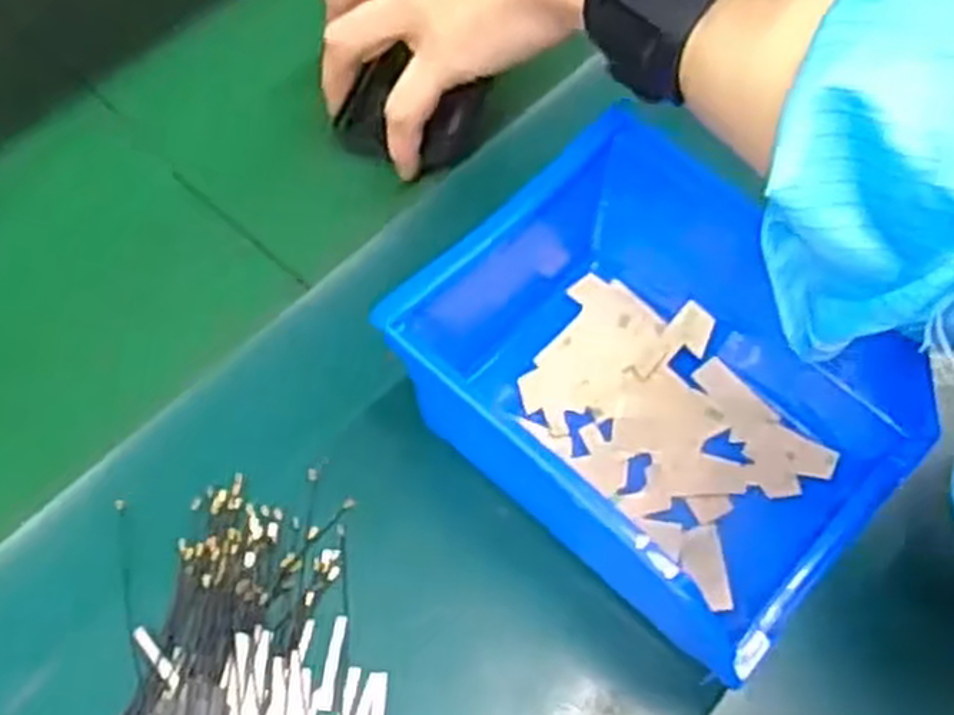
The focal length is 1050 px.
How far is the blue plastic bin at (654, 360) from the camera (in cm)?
32.7
